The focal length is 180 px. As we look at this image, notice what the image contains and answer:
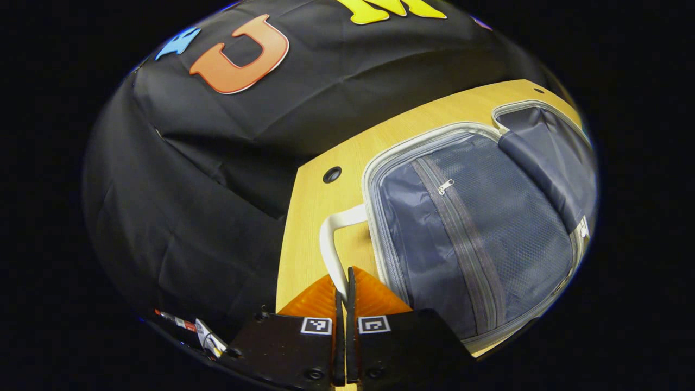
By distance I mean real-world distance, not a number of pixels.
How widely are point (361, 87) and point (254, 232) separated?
616 mm

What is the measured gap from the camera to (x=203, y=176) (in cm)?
42.3

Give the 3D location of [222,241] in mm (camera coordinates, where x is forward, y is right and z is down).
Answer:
(450, -406, 158)

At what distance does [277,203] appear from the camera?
0.64 meters

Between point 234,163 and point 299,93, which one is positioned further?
point 234,163

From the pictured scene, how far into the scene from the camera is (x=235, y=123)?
38.3 cm

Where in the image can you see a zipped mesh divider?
(461, 233)

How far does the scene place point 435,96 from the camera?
372 millimetres

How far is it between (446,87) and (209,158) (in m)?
0.78

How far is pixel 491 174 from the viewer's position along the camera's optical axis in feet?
0.52

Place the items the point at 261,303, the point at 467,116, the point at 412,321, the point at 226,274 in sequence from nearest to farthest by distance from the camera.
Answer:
1. the point at 412,321
2. the point at 467,116
3. the point at 226,274
4. the point at 261,303

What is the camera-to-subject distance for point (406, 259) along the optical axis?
165 mm

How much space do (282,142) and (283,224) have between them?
368mm

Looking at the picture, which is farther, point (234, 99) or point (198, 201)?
point (198, 201)

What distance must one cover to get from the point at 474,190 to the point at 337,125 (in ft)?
1.29

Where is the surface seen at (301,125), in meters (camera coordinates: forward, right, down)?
(0.425, -0.123, -0.229)

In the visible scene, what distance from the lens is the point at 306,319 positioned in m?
0.06

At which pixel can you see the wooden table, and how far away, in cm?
(315, 217), 33.2 cm

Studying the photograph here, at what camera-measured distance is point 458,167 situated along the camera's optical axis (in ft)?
0.63
